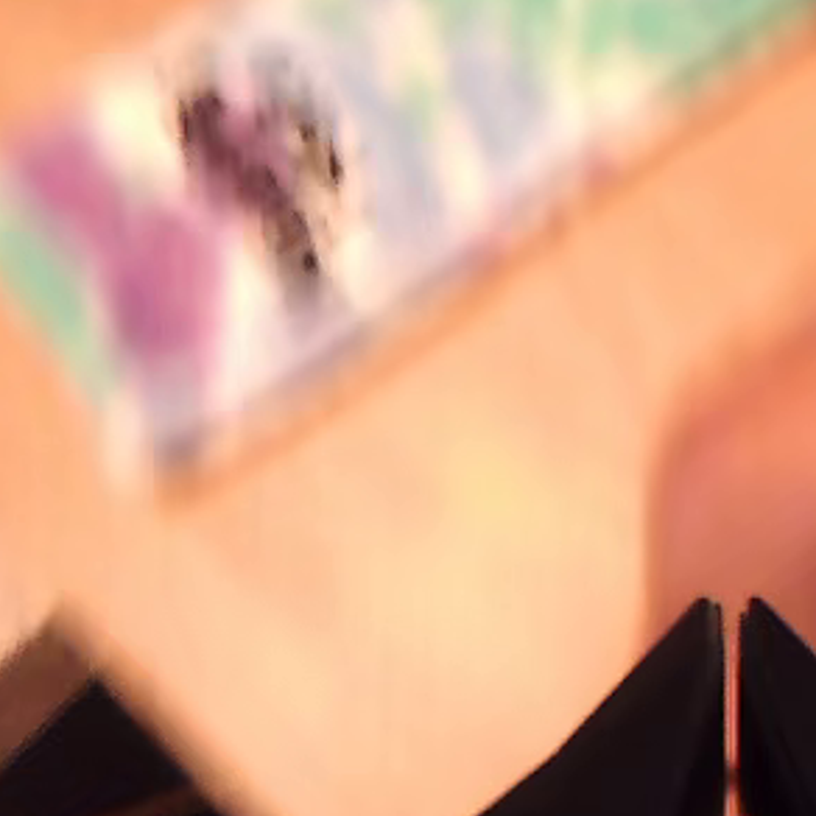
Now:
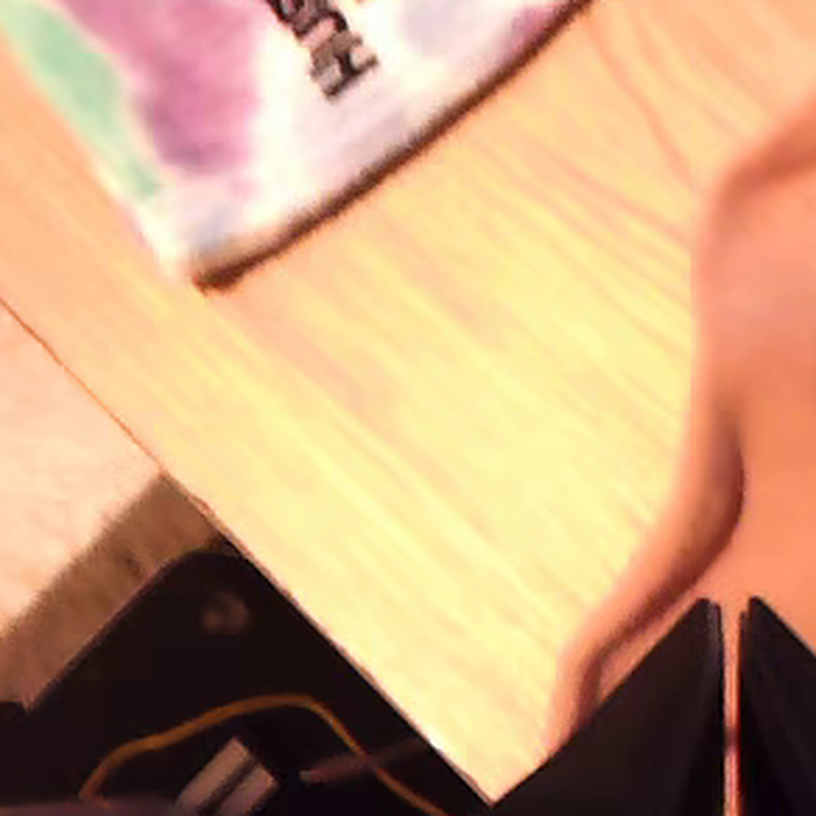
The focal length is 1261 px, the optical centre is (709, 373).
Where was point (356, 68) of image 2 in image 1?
[322, 283]
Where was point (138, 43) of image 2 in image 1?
[108, 258]
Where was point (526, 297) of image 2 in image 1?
[476, 525]
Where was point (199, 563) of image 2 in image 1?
hidden
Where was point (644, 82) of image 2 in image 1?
[601, 317]
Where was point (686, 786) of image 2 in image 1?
on the gripper
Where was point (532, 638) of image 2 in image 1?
out of view
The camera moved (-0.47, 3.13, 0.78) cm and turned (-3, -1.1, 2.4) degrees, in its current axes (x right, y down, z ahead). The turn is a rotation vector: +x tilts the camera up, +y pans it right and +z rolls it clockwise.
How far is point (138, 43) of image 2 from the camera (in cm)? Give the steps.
In image 1: (108, 258)
Lens distortion: small
Corrected for the turn = (108, 258) rotated by (3, 1.1, -2.4) degrees = (129, 217)
Shift in y = 217 - 43 = 174 px
Pixels from centre = 217 - 373 = -156 px
Depth = (focal length * move down - pixels from centre * move ahead) / shift = (1261 * 3.13 - (-156) * 0.78) / 174 = (3946.93 - (-121.68)) / 174 = 4068.61 / 174 = 23.4 cm
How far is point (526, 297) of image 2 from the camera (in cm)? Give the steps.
In image 1: (476, 525)
Lens distortion: small
Corrected for the turn = (476, 525) rotated by (3, 1.1, -2.4) degrees = (507, 467)
Shift in y = 467 - 297 = 170 px
Pixels from centre = 467 - 373 = 94 px
Depth = (focal length * move down - pixels from centre * move ahead) / shift = (1261 * 3.13 - 94 * 0.78) / 170 = (3946.93 - 73.32) / 170 = 3873.61 / 170 = 22.8 cm
